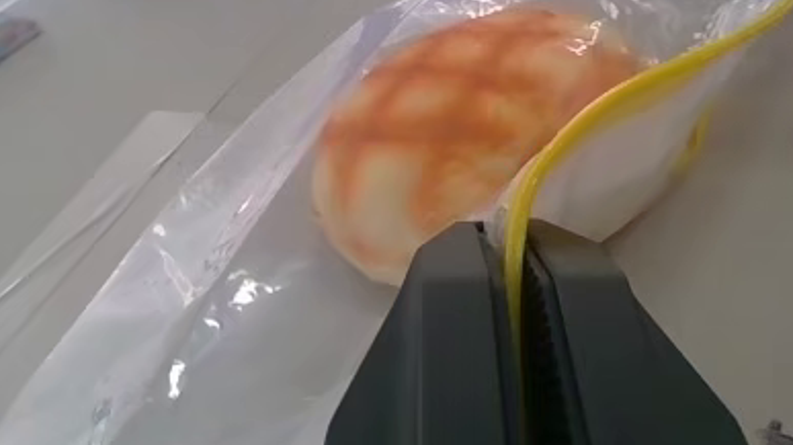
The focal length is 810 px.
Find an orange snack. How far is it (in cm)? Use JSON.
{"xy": [437, 128], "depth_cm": 19.2}
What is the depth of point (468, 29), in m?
0.221
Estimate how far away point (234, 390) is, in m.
0.195
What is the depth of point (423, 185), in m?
0.187
